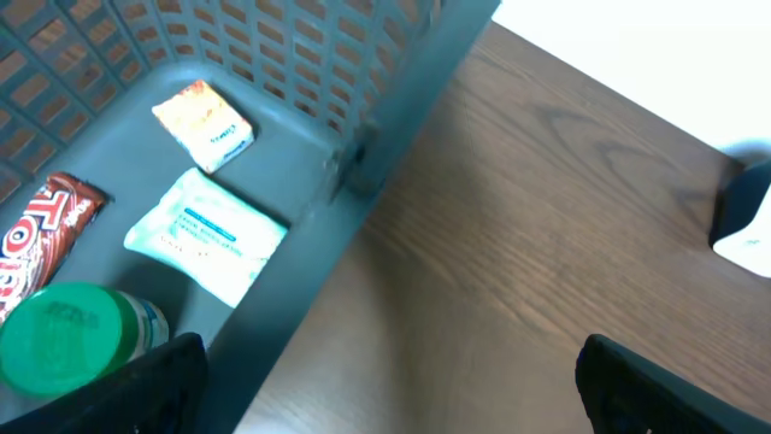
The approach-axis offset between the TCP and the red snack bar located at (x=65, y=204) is 21 cm.
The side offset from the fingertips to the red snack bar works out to 26 cm left.
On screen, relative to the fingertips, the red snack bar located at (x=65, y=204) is higher.
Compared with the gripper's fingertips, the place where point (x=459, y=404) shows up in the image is lower.
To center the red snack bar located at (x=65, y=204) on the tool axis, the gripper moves 26 cm left and 6 cm down.
